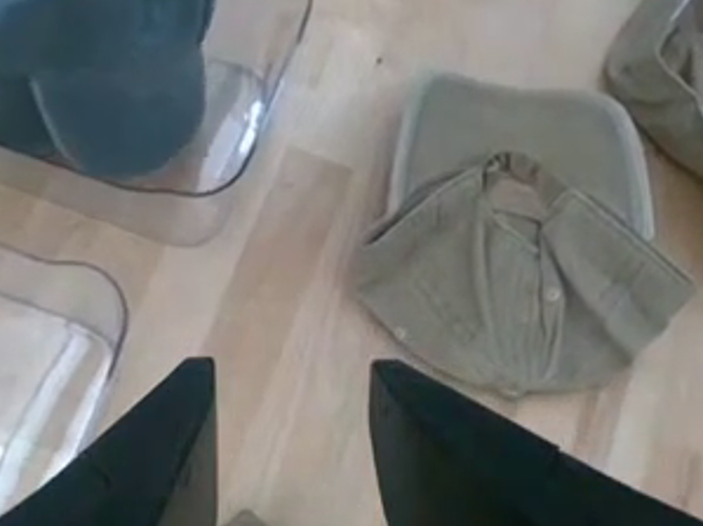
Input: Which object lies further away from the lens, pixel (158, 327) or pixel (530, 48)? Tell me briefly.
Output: My answer is pixel (530, 48).
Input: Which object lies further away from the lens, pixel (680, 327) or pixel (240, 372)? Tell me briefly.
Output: My answer is pixel (680, 327).
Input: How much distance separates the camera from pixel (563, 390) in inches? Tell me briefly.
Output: 19.9 in.
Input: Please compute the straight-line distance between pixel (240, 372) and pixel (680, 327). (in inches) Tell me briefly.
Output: About 11.5 in, straight-line.
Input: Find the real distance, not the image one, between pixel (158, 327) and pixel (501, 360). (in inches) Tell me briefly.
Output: It comes to 8.5 in.
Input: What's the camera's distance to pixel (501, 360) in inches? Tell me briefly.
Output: The depth is 19.7 in.
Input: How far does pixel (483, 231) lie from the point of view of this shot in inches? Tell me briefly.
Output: Maybe 20.6 in.
